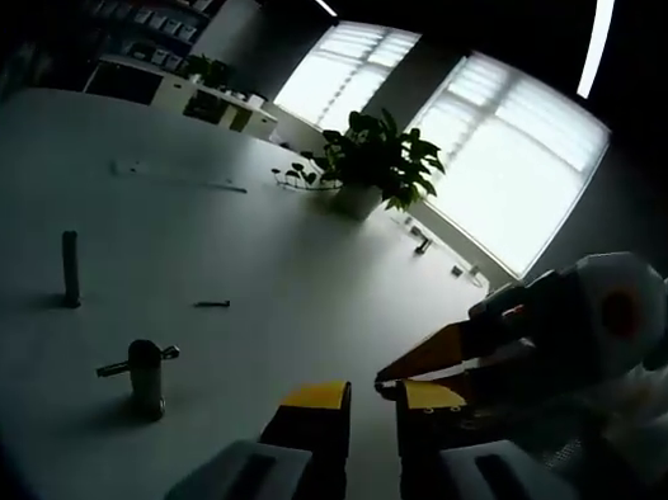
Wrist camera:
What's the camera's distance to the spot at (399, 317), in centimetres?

45.0 cm

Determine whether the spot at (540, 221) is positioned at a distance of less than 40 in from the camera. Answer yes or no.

no

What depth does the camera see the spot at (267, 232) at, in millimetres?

444 mm

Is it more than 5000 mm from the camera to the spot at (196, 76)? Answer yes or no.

no

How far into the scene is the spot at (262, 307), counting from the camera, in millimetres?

290 mm

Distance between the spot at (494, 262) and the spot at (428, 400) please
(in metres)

2.371 m

